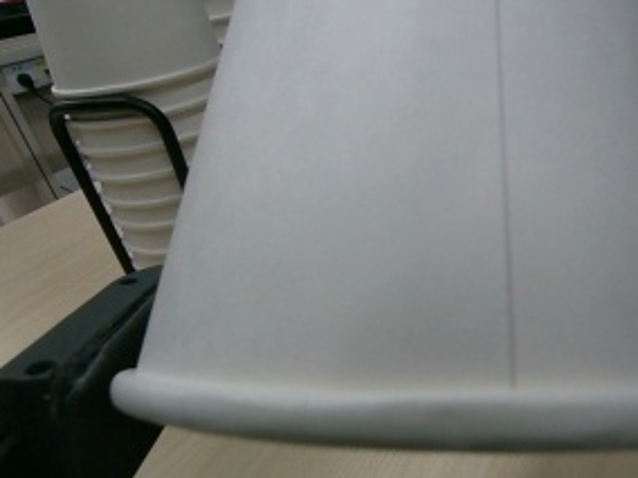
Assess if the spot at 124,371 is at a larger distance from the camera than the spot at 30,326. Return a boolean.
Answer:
False
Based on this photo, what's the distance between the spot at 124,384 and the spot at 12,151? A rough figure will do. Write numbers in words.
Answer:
One hundred seventy-four centimetres
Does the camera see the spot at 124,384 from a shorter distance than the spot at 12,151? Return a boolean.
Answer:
True
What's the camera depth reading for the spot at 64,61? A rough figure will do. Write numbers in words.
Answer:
Twenty-four centimetres
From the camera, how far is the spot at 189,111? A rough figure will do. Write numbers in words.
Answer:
Twenty-four centimetres
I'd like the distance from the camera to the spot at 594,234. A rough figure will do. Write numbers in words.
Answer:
Five centimetres
